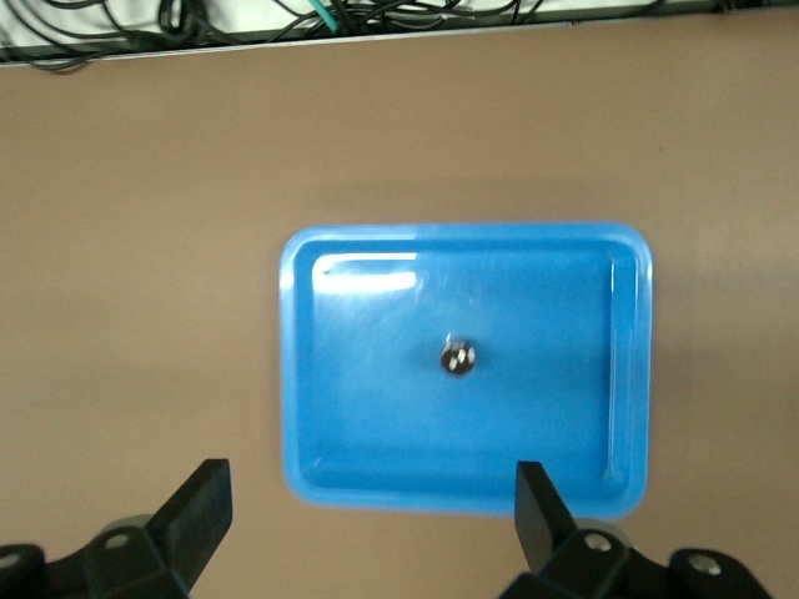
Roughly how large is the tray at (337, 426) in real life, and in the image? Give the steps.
True size: about 33.6 cm
Opposite edges: (281, 371), (649, 371)
Size in pixels = 649 - 281 = 368 px
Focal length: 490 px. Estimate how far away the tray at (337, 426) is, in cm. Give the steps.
Distance from the camera = focal length * true size / size in pixels = 490 * 33.6 / 368 = 44.7 cm
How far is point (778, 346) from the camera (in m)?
0.437
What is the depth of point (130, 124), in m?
0.489
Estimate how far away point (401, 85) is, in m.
0.461
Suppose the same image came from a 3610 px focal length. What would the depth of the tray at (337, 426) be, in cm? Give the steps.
Distance from the camera = focal length * true size / size in pixels = 3610 * 33.6 / 368 = 329.6 cm
